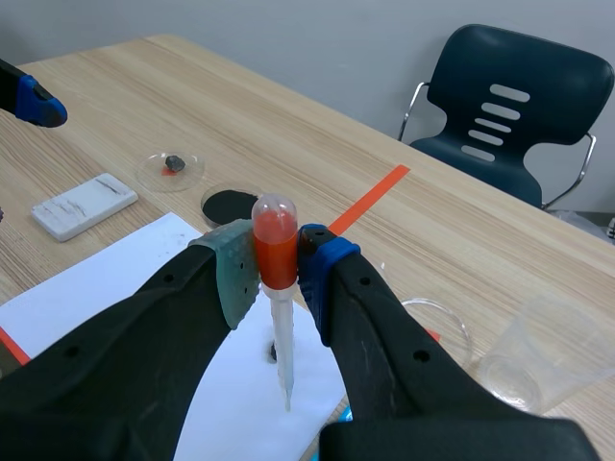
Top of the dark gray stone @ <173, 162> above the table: 0.7 in
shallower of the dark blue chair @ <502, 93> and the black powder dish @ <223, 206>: The black powder dish
